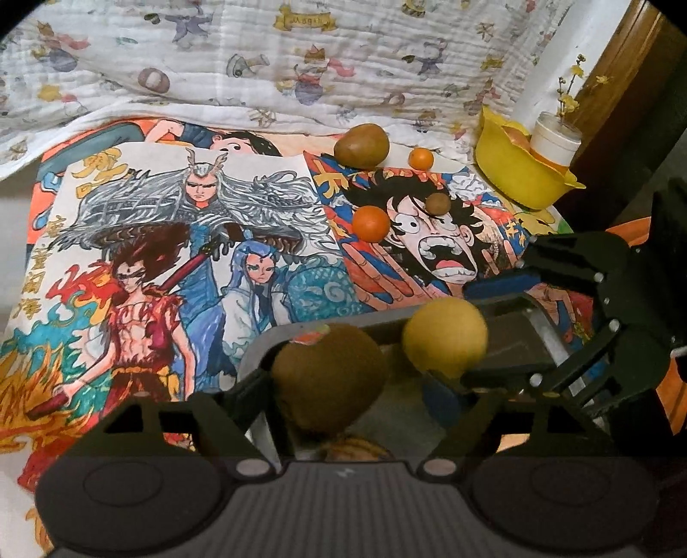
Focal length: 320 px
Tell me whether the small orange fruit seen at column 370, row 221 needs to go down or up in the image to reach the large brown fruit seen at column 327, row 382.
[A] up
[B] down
B
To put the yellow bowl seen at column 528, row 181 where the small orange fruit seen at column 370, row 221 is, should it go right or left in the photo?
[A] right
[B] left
B
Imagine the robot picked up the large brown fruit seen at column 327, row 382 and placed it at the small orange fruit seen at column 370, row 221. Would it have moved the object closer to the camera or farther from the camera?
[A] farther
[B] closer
A
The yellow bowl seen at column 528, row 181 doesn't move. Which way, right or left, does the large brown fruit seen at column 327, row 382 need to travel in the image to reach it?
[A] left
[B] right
B
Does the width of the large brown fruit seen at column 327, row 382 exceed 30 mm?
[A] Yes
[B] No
A
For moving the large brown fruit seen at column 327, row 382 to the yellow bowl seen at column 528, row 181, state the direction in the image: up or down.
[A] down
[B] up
B
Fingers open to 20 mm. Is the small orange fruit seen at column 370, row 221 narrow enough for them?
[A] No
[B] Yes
A
